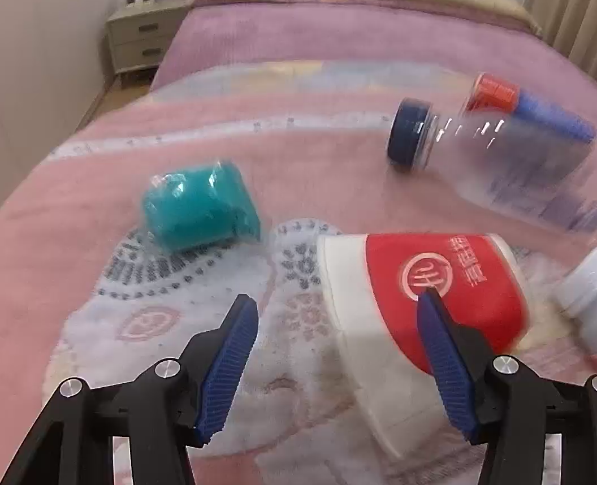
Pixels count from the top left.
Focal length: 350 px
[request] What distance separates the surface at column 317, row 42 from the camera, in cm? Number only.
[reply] 82
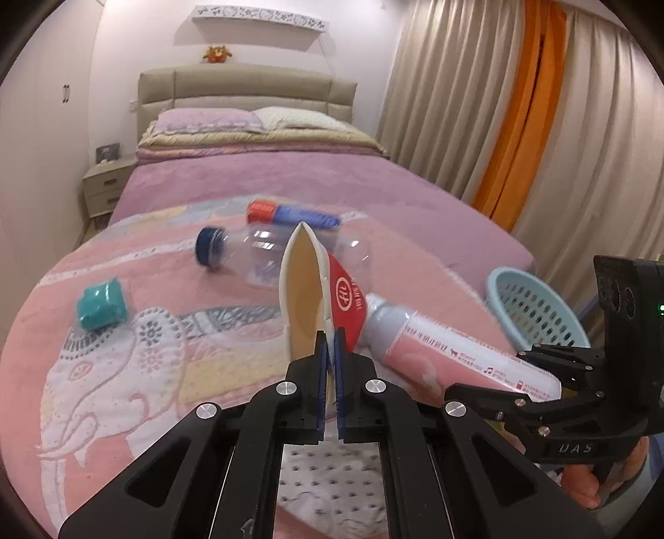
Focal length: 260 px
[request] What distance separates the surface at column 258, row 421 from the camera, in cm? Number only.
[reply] 6
